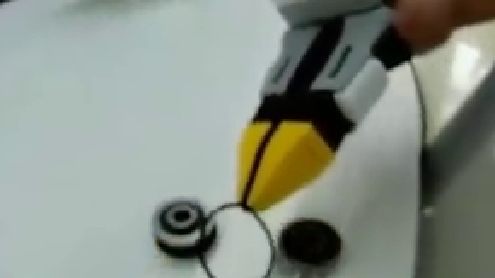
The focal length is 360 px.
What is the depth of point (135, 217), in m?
0.259
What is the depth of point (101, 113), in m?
0.381
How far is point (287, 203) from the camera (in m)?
0.266
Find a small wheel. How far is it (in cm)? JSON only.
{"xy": [185, 234], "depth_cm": 22.3}
